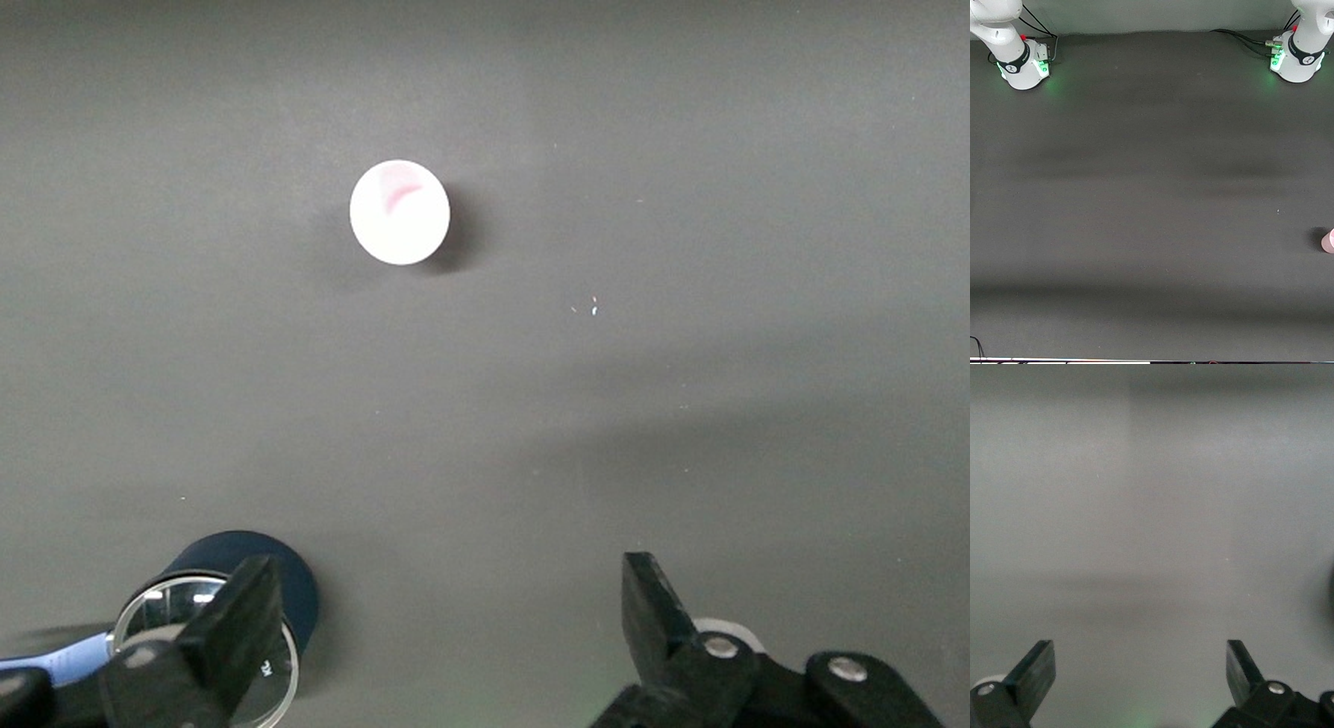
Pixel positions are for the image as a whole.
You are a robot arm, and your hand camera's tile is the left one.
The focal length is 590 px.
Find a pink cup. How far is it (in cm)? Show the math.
Position in the image: (402, 212)
Opposite edges: (399, 159), (399, 265)
Size in the image = 265 − 159 = 106 px
Real size ≈ 8.2 cm
Depth = focal length × real size ÷ size in the image = 590 × 8.2 ÷ 106 = 45.6 cm
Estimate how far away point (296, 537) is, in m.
0.592
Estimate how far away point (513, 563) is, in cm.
59.6
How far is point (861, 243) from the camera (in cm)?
51.9
